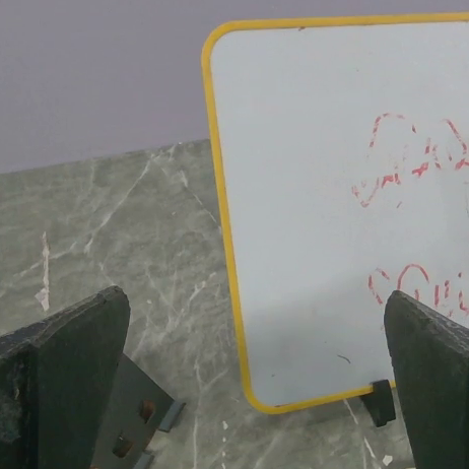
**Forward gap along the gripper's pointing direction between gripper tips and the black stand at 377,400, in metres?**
0.042 metres

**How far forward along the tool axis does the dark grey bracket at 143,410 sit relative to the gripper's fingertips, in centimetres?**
3.1 centimetres

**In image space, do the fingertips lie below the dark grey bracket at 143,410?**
no

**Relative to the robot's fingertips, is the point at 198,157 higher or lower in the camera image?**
higher

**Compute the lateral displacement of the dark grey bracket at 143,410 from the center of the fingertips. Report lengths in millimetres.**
left: 93 millimetres

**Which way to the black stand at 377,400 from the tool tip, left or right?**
right

